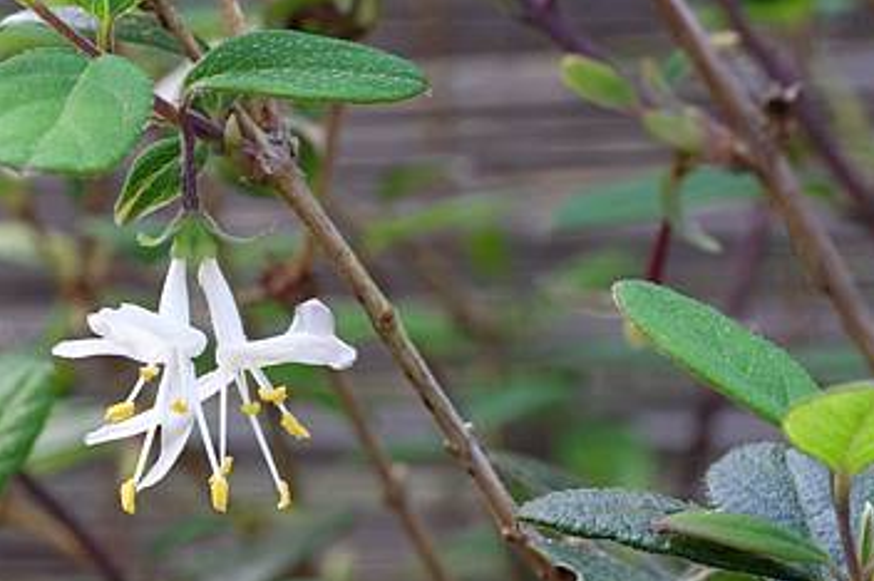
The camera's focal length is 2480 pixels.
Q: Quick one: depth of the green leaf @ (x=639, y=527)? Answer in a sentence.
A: The estimated depth of the green leaf @ (x=639, y=527) from the camera is 17 centimetres.
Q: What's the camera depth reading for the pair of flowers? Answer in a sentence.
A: Along the camera's viewing axis, the pair of flowers is 19 centimetres out.
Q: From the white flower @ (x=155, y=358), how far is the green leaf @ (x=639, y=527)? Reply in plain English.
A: Straight-line distance, the white flower @ (x=155, y=358) to the green leaf @ (x=639, y=527): 4 centimetres.
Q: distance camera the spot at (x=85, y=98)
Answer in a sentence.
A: From the look of it, the spot at (x=85, y=98) is 16 centimetres from the camera.
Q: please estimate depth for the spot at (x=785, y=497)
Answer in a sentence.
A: The camera sees the spot at (x=785, y=497) at a depth of 18 centimetres.
